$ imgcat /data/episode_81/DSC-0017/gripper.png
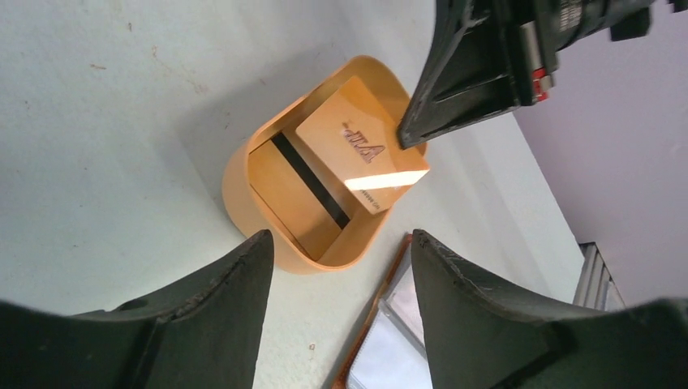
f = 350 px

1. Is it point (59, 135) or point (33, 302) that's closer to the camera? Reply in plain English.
Point (33, 302) is nearer.
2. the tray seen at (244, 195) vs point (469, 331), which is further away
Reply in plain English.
The tray seen at (244, 195) is the more distant one.
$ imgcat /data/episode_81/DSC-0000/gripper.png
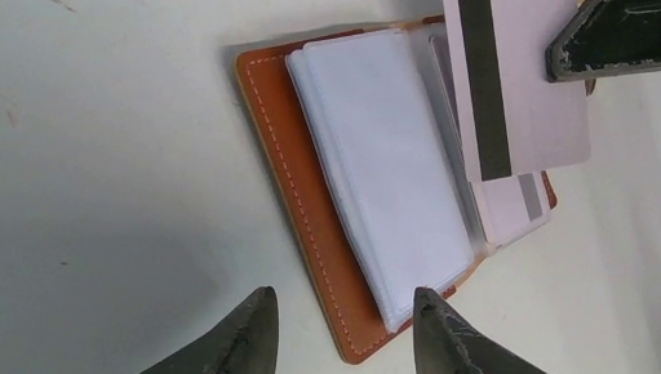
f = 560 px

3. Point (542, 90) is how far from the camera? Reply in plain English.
The depth is 21.8 cm.
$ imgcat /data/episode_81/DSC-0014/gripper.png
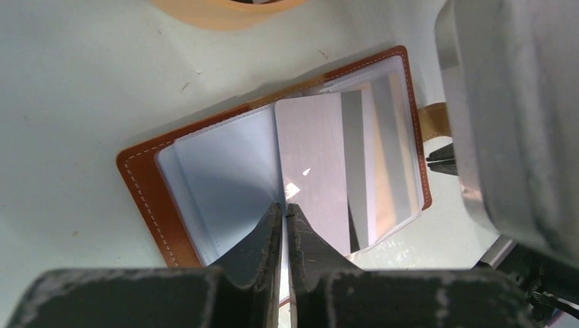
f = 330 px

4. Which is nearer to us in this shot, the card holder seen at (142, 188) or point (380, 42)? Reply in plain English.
The card holder seen at (142, 188) is closest.
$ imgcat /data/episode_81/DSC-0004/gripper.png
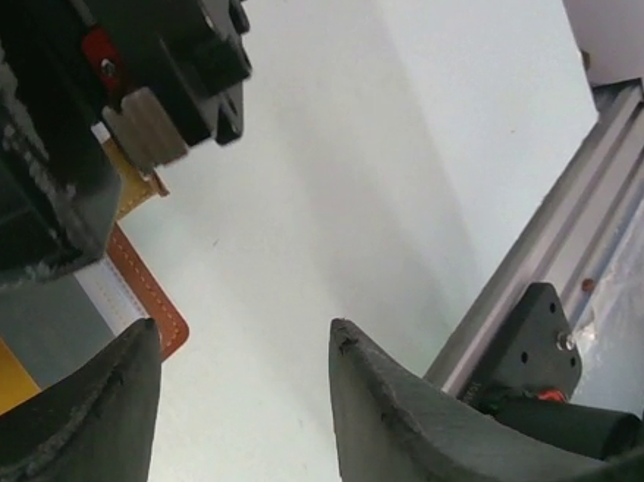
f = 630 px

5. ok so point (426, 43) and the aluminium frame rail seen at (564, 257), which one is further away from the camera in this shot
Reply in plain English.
The aluminium frame rail seen at (564, 257) is further.
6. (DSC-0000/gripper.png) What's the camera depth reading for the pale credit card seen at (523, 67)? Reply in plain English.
The camera is 21.7 cm from the pale credit card seen at (523, 67).
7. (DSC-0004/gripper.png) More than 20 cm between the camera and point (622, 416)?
yes
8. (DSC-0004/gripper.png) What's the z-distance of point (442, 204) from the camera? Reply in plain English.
Maybe 30.7 cm.
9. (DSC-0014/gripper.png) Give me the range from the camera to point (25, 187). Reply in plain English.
It's 11.2 cm away.
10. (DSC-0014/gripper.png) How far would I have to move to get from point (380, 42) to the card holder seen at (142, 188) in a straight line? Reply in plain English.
Roughly 14.2 cm.
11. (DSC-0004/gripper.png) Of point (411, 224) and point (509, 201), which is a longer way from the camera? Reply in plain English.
Probably point (509, 201).
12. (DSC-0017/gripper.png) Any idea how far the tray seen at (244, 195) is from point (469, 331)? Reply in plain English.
approx 14.7 cm
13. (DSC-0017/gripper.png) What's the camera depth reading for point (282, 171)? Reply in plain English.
Close to 24.9 cm.
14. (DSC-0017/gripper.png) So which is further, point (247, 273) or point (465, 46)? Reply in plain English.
Probably point (465, 46).
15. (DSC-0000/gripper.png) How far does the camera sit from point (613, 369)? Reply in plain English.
30.2 cm, roughly.
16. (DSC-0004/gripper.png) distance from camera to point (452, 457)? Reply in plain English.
The camera is 7.1 cm from point (452, 457).
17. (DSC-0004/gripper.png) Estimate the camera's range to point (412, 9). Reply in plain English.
Around 29.6 cm.
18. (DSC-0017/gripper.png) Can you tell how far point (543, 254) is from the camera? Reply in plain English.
Its depth is about 49.9 cm.
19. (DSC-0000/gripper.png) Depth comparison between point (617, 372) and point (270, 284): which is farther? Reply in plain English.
The farther one is point (617, 372).
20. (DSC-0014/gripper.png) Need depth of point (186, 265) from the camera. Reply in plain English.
Its depth is about 14.0 cm.
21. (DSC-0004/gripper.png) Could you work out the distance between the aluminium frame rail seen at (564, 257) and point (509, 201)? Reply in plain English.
6.3 cm
